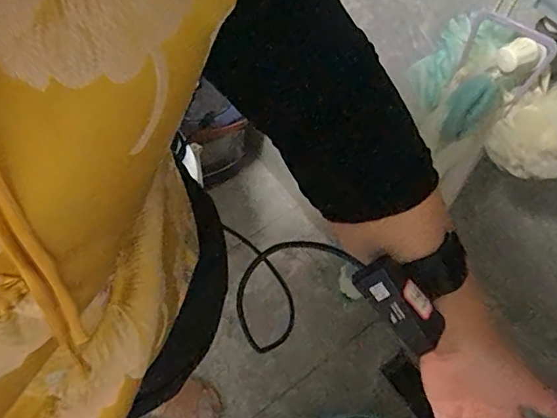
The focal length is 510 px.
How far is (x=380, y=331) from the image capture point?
1322 millimetres

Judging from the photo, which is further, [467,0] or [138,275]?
[467,0]

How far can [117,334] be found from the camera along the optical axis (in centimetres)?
32.9

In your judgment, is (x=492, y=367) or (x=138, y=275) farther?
(x=492, y=367)

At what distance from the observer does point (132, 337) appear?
0.33m

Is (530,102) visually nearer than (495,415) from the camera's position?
No

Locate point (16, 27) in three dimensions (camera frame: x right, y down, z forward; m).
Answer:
(-0.087, -0.060, 0.165)

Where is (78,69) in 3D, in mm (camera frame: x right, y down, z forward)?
(-69, -48, 173)

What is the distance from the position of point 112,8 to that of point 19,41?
33 mm

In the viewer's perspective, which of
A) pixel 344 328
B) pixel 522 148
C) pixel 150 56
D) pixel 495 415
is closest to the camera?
pixel 150 56

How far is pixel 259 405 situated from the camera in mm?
1244

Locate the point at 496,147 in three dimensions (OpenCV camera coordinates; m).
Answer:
(0.265, -0.075, 0.621)

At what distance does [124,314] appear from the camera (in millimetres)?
331

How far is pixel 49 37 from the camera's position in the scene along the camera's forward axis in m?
0.17

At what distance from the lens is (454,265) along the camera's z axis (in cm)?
39.8

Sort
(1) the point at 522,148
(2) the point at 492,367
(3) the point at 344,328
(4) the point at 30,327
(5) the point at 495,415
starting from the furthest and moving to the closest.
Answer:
1. (3) the point at 344,328
2. (1) the point at 522,148
3. (5) the point at 495,415
4. (2) the point at 492,367
5. (4) the point at 30,327

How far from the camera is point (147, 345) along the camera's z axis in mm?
333

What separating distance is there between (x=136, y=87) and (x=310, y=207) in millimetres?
1340

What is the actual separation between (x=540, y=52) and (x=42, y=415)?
593mm

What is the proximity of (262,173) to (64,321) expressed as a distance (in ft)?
4.43

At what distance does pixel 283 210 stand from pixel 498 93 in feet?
3.25

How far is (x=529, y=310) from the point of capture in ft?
2.98

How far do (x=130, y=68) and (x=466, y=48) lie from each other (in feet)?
1.78
